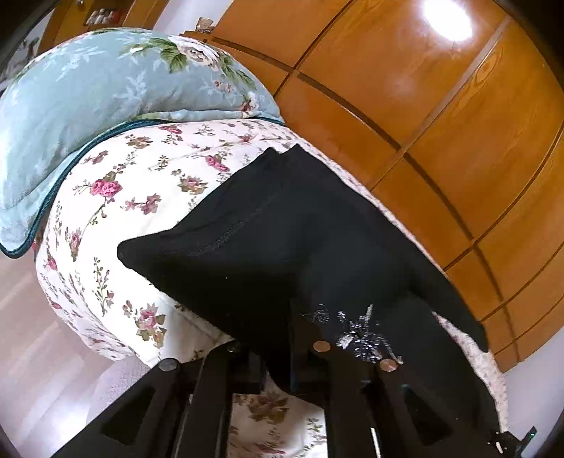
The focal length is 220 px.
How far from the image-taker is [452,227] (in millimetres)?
504

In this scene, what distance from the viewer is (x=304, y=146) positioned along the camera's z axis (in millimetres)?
462

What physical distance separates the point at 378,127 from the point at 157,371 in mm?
640

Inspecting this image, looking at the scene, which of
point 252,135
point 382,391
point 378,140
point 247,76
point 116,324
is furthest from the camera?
point 378,140

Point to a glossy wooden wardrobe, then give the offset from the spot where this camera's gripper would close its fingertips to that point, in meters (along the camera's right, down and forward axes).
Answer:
[423,106], offset (0.393, -0.406, 0.260)

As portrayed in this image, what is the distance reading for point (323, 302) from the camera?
16.5 centimetres

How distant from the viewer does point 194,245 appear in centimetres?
13.5

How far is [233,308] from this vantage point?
118 mm

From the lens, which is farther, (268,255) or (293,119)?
(293,119)

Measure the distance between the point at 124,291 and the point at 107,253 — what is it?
2.9cm

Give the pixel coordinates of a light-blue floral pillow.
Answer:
[106, 92]

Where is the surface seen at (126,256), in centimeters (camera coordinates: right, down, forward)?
(-9.7, 0.8, 11.4)

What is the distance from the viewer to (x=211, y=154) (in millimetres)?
215

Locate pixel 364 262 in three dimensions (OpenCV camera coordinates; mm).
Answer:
(92, 19, 215)

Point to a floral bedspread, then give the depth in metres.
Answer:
(141, 183), 0.142 metres

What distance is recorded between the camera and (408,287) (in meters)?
0.248

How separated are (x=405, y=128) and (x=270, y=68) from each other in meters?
0.430

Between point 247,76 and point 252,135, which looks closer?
point 252,135

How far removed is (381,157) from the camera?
20.29 inches

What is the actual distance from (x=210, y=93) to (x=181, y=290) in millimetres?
345
